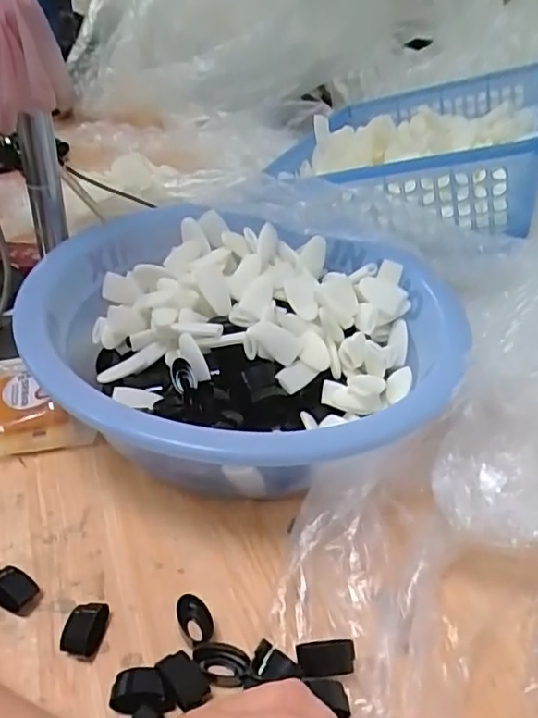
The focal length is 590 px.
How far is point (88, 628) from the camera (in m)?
0.354
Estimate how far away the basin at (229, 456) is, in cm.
49.4
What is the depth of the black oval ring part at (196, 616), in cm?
37.1
